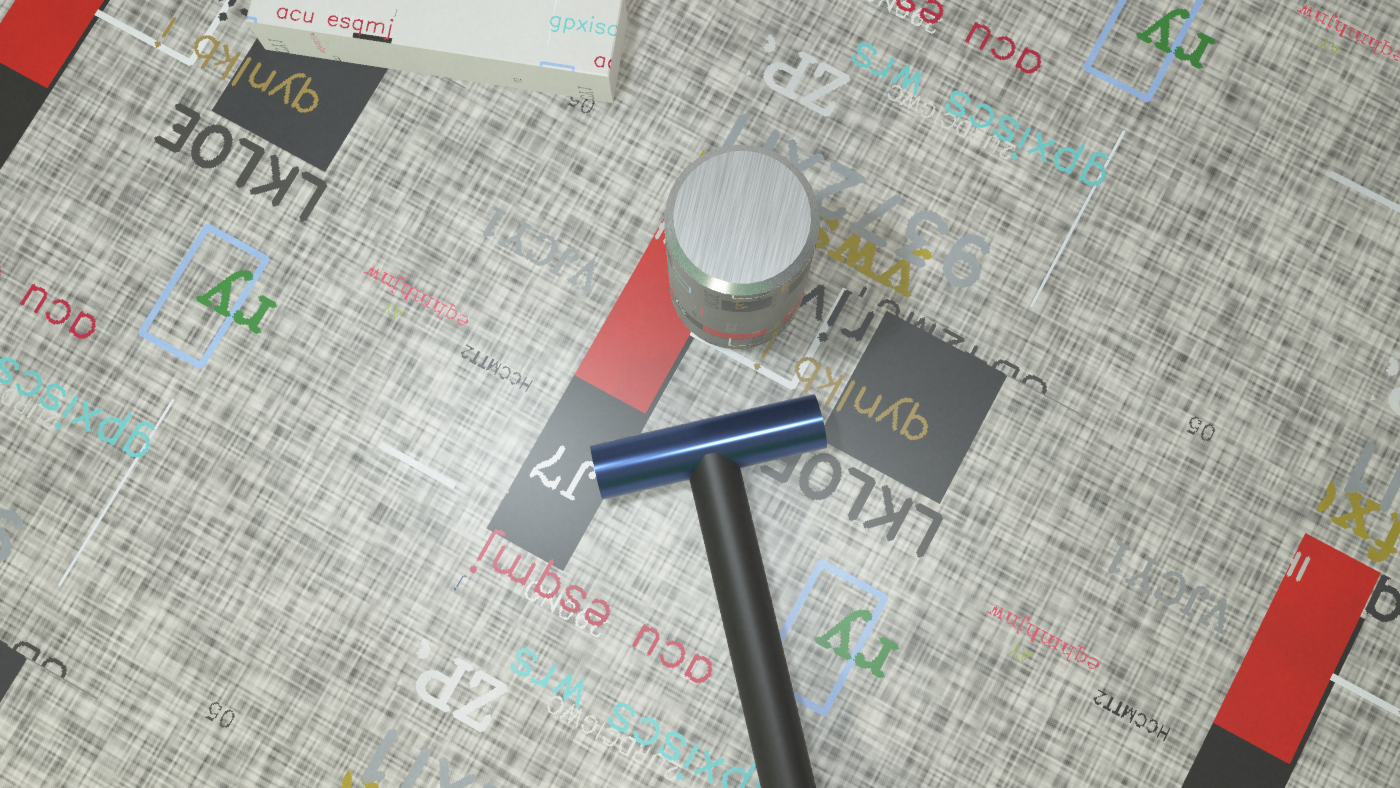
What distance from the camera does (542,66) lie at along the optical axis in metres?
0.79

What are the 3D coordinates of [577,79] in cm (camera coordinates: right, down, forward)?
(-6.0, -15.4, 80.4)

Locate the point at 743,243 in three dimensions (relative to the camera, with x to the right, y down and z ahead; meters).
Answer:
(0.018, -0.063, 0.691)

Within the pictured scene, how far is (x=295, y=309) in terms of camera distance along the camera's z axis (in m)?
0.81

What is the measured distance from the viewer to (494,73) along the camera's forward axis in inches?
32.06

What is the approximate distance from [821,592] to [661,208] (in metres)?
0.21

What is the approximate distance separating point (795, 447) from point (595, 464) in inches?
3.73

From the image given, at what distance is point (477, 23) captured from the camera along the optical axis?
2.616ft

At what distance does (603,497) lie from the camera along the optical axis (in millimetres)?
779

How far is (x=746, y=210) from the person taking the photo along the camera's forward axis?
0.69 meters

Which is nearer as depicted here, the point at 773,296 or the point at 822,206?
the point at 773,296

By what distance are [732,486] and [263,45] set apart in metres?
0.33

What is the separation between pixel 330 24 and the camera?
79.7 cm

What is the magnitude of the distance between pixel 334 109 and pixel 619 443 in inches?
8.98

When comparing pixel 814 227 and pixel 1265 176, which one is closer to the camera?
pixel 814 227

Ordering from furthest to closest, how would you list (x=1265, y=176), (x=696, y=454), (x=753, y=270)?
(x=1265, y=176), (x=696, y=454), (x=753, y=270)

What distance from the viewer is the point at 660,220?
81.9 cm
